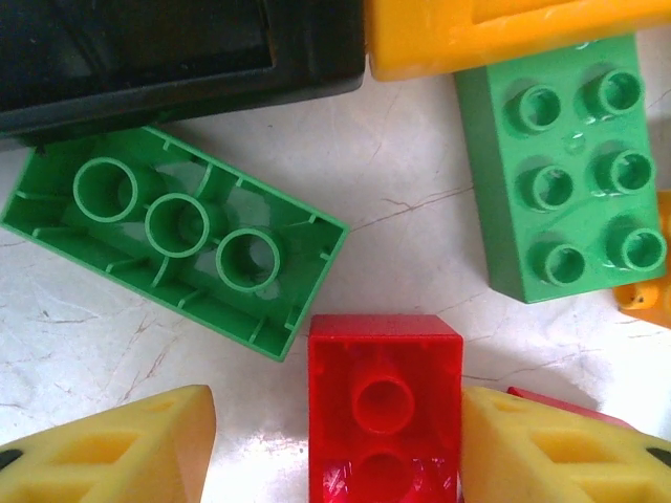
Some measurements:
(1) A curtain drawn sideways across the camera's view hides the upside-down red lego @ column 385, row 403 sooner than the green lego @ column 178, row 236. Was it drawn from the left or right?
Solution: Right
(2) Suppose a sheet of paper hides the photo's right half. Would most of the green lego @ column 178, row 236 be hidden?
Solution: No
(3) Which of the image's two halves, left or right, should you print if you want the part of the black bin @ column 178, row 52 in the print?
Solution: Left
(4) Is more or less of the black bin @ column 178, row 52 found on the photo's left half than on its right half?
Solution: More
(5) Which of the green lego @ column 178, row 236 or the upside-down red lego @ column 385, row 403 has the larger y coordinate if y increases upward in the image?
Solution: The green lego
